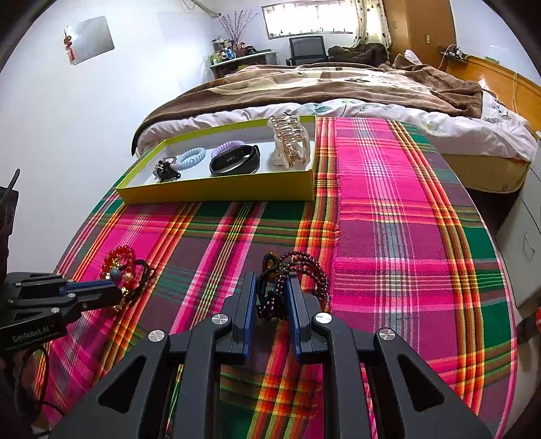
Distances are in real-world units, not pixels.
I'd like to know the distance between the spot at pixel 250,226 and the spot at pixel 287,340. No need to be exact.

10 centimeters.

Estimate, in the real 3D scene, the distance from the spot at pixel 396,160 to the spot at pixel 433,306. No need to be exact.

18 centimeters.

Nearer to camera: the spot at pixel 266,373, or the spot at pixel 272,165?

The spot at pixel 266,373.

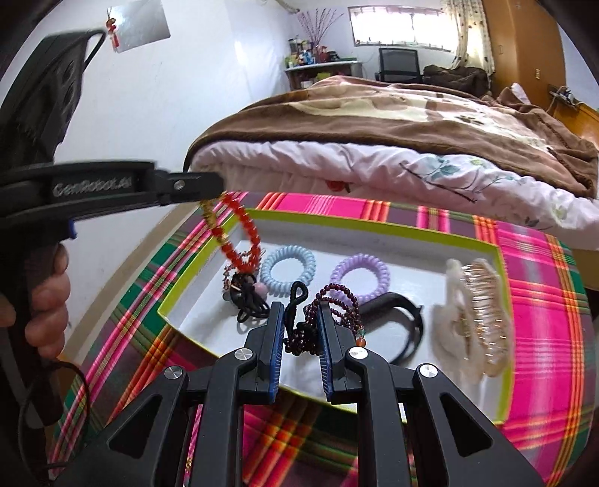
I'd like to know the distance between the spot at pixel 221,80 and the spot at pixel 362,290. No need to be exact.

184 centimeters.

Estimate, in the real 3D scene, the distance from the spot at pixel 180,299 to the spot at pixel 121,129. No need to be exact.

127 centimeters.

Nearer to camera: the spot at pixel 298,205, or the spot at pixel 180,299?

The spot at pixel 180,299.

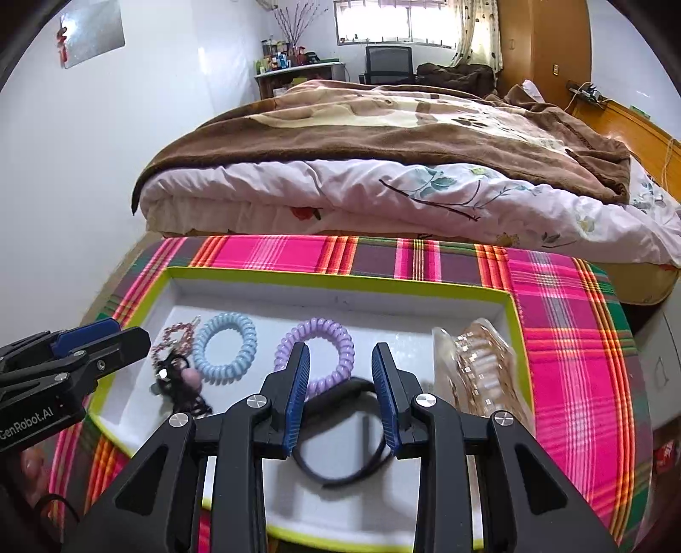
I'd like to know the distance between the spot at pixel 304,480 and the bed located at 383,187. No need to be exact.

45 centimeters.

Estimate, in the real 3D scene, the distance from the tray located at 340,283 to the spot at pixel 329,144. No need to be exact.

47 centimeters.

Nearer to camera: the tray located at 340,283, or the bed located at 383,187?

The tray.

